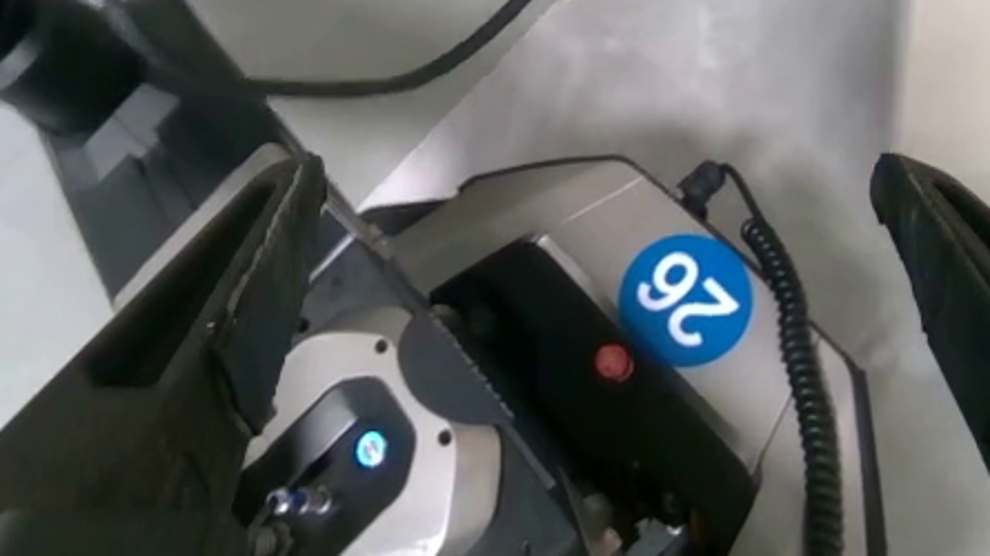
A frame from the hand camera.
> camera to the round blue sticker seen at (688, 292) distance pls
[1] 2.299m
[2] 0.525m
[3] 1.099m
2
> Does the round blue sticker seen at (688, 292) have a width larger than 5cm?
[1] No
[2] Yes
2
